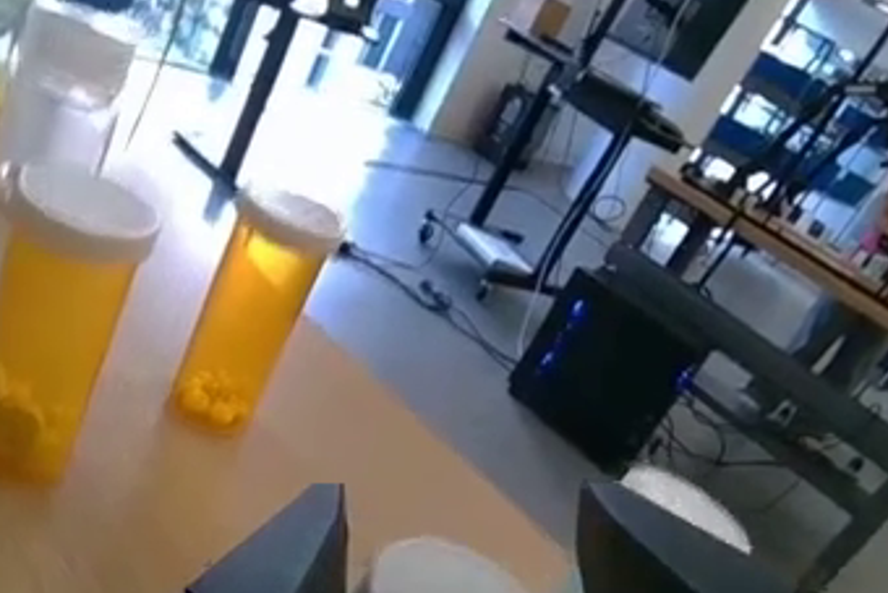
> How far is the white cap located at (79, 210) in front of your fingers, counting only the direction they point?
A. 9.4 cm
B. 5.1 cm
B
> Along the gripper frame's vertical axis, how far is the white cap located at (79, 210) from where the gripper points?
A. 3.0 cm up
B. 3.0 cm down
A
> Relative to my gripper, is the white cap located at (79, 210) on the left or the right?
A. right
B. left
B
